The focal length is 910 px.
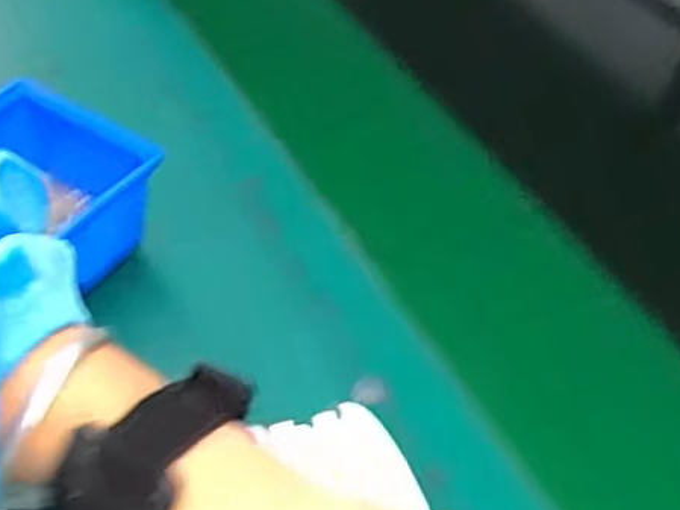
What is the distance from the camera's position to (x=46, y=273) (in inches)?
11.12

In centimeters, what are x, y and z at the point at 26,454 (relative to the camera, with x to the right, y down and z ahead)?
(-8.9, 5.7, 25.1)

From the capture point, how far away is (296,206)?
0.720 meters

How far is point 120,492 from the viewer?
24.7 cm

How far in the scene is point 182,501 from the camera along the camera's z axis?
0.809ft

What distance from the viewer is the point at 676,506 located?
539 millimetres

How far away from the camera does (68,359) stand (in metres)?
0.266

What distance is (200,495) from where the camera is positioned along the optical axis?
0.250 meters

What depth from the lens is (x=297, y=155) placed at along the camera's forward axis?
0.722 m

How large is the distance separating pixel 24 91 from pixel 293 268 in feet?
0.969

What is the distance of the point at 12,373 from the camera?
25.5 cm

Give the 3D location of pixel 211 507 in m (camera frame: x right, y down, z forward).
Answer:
(-0.036, 0.069, 0.250)

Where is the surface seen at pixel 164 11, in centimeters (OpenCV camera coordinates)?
(-16.1, -22.4, 80.9)

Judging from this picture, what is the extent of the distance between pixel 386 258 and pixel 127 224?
0.254 meters

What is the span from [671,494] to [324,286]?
27.5 centimetres

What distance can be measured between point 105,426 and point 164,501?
27 mm
